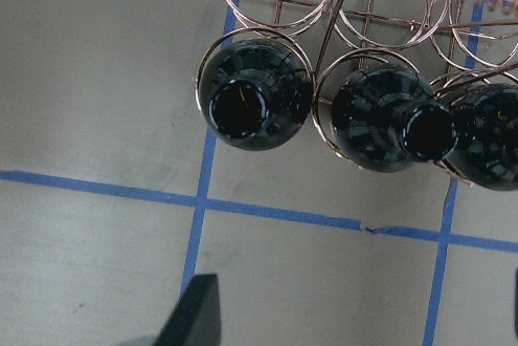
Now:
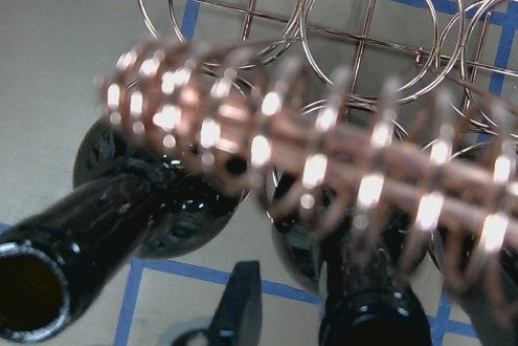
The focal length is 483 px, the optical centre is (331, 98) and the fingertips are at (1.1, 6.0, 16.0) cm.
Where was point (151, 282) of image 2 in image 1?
[212, 220]
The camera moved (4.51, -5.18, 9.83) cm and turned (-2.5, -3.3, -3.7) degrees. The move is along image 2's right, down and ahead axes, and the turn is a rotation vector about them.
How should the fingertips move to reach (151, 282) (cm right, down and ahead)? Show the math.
Same point in image 1: (212, 220)
Lens distortion: small
Corrected for the turn = (212, 220) rotated by (2.5, 3.3, 3.7) degrees = (235, 190)
Parallax in y = 190 - 282 = -92 px
Pixels from centre = 190 - 98 = 92 px
Depth = (focal length * move down - pixels from centre * move ahead) / parallax = (483 * (-5.18) - 92 * 9.83) / (-92) = (-2501.94 - 904.36) / (-92) = -3406.3 / (-92) = 37.0 cm
Right of the camera = (x - centre x) * depth / focal length = (151 - 331) * 37.0 / 483 = -13.8 cm
Down from the camera = (y - centre y) * depth / focal length = (282 - 98) * 37.0 / 483 = 14.1 cm
From the fingertips = (right, down, depth) - fingertips = (-13.8, 14.1, 37.0) - (1.1, 6.0, 16.0) = (-14.9, 8.1, 21.0) cm
Between the fingers? no
